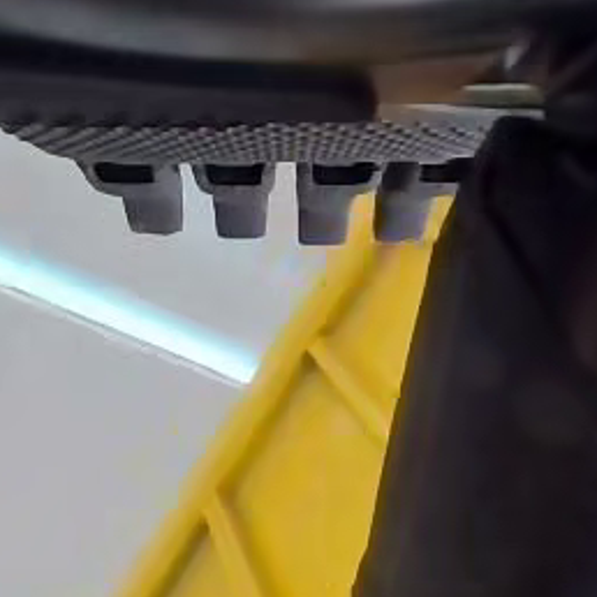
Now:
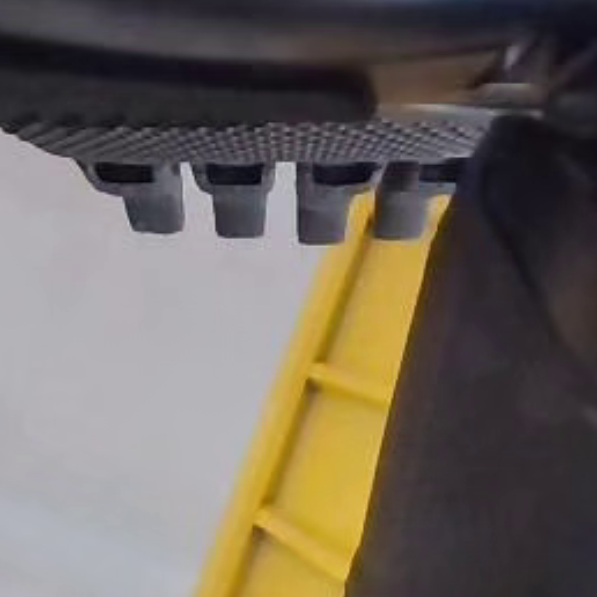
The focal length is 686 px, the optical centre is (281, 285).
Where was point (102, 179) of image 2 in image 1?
on the gripper
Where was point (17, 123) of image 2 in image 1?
on the gripper
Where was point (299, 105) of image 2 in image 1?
on the gripper
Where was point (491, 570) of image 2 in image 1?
on the gripper
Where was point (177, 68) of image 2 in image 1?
on the gripper
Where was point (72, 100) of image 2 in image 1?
on the gripper
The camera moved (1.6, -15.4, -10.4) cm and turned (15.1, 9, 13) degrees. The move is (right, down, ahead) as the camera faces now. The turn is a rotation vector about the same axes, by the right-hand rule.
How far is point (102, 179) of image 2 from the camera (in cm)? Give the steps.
In image 1: it moves with the camera, so can't triangulate
Depth by eye ≈ 10.7 cm
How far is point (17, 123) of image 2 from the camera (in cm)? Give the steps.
In image 1: it moves with the camera, so can't triangulate
Depth by eye ≈ 7.5 cm
